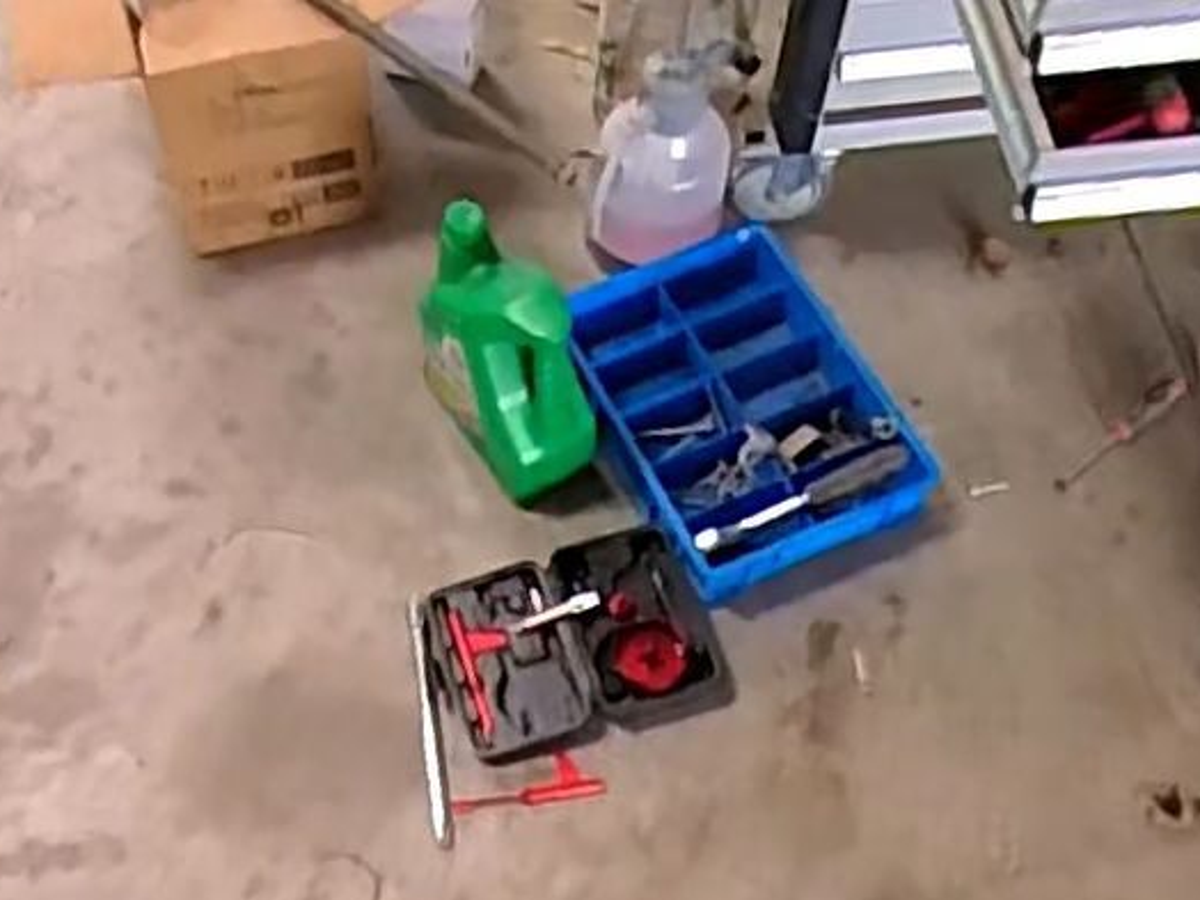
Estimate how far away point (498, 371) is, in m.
1.418
